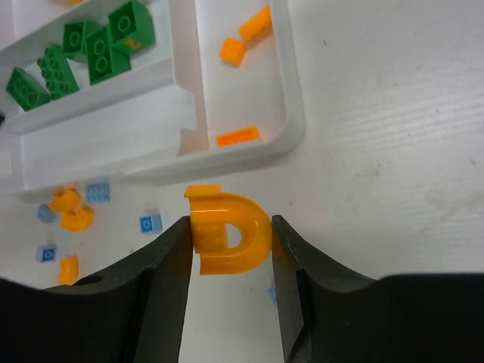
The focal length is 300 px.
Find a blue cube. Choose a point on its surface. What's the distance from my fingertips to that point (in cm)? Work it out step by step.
Where the fingertips would meet: at (233, 222), depth ≈ 14.9 cm
Blue cube: at (46, 215), depth ≈ 32.0 cm
Ahead = object depth − fingertip depth = 32.0 − 14.9 = 17.1 cm
Right of the fingertips ≈ -20.8 cm
Down from the fingertips ≈ 1.5 cm
Distance = √(ahead² + right² + down²) = √(17.1² + (-20.8)² + 1.5²) = 27.0 cm
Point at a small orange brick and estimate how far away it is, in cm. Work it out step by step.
Location: (232, 52)
Edge pixels: (222, 46), (244, 56)
Apparent size = √((244 − 222)² + (56 − 46)²) = 24 px
Physical size ≈ 1.8 cm
Distance = focal length × physical size ÷ apparent size = 300 × 1.8 ÷ 24 = 22.5 cm
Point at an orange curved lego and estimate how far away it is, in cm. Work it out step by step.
Location: (214, 208)
Edge pixels: (224, 193), (239, 272)
Apparent size = √((239 − 224)² + (272 − 193)²) = 80 px
Physical size ≈ 3.9 cm
Distance = focal length × physical size ÷ apparent size = 300 × 3.9 ÷ 80 = 14.6 cm
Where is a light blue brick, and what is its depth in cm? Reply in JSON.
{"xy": [98, 193], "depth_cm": 29.5}
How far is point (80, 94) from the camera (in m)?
0.268
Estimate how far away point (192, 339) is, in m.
0.251
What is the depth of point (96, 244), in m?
0.300
